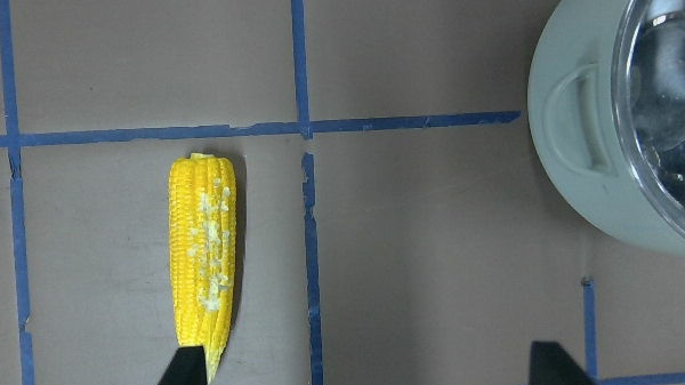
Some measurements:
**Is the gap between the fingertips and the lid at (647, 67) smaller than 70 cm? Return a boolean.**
true

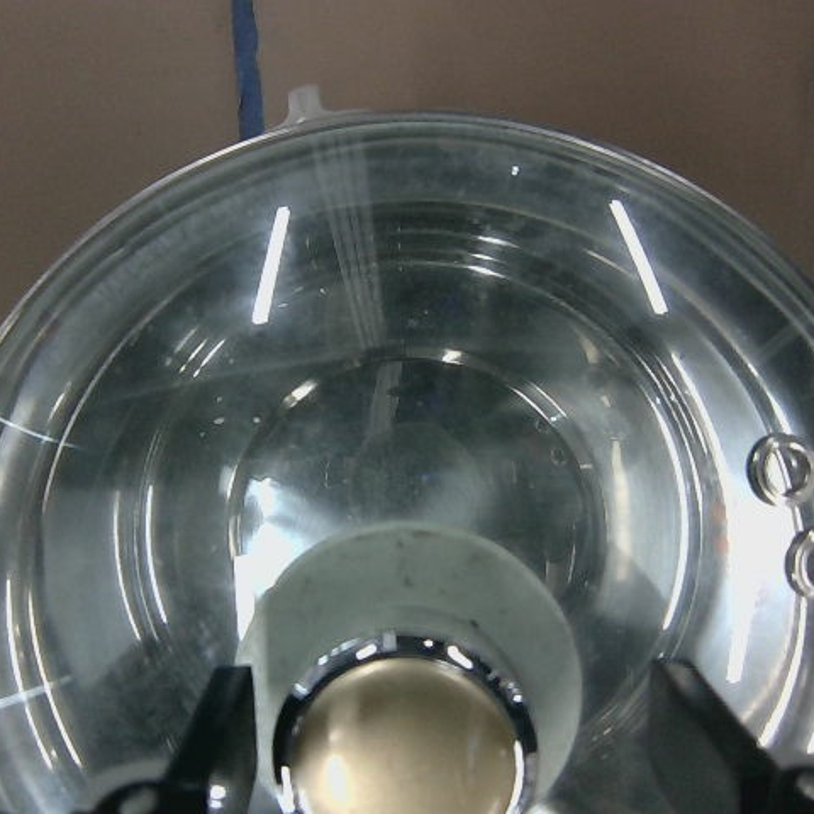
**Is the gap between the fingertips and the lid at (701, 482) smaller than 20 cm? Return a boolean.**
true

